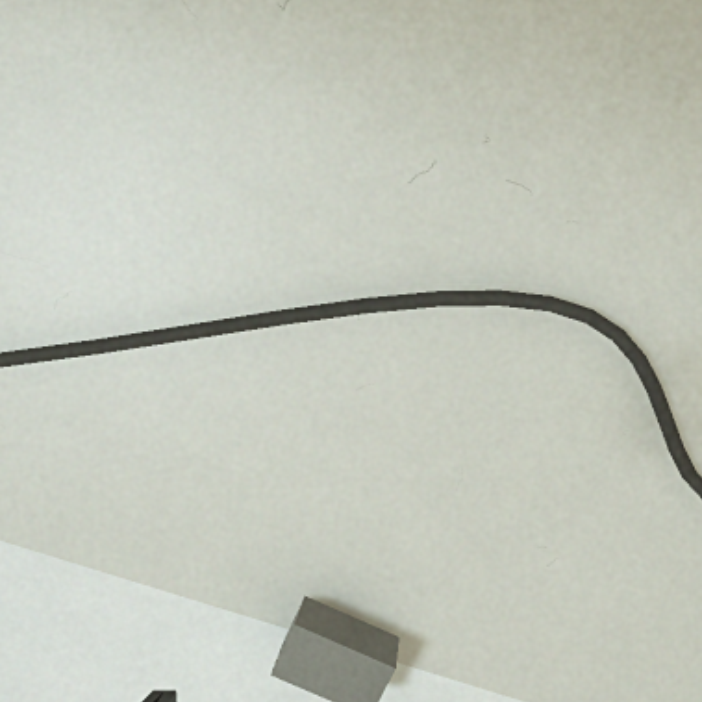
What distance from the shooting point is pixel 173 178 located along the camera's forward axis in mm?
261

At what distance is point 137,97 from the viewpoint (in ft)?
0.845

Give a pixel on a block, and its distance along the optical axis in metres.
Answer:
(338,656), 0.263 metres

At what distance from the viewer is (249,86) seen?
0.828 feet

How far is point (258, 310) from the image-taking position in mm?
265

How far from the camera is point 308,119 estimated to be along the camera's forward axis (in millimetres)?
252

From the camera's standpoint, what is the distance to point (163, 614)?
0.291m

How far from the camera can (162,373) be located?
0.896ft

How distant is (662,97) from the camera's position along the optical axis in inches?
9.34

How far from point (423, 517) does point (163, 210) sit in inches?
5.44

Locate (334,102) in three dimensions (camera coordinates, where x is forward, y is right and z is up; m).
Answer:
(0.250, -0.005, 0.079)

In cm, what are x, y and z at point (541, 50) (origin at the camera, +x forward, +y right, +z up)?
(23.9, 5.9, 9.3)
